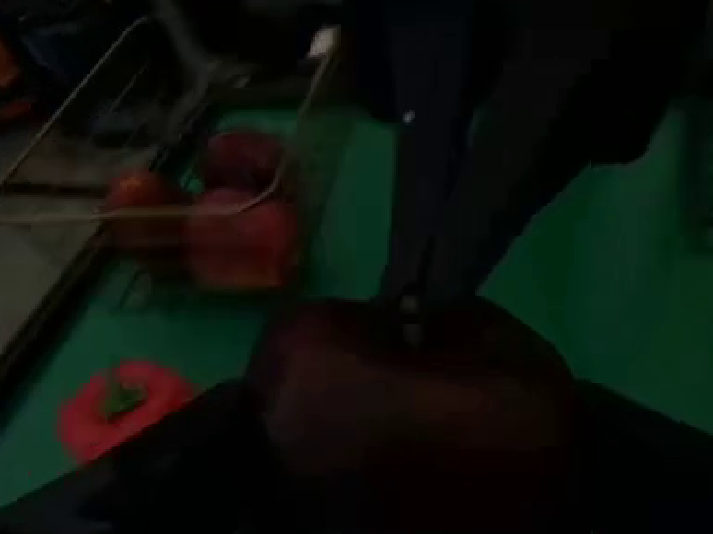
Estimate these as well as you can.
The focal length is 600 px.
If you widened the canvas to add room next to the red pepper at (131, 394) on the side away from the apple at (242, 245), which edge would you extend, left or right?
left
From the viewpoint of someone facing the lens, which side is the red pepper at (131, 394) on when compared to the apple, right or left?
right
